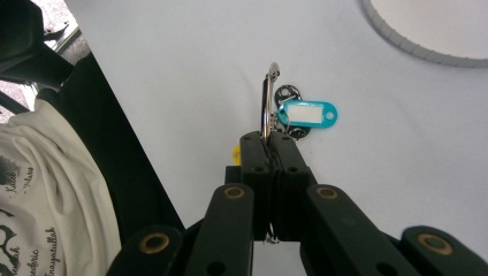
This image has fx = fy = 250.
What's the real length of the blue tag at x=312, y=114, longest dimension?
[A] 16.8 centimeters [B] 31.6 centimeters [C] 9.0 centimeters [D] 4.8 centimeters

[D] 4.8 centimeters

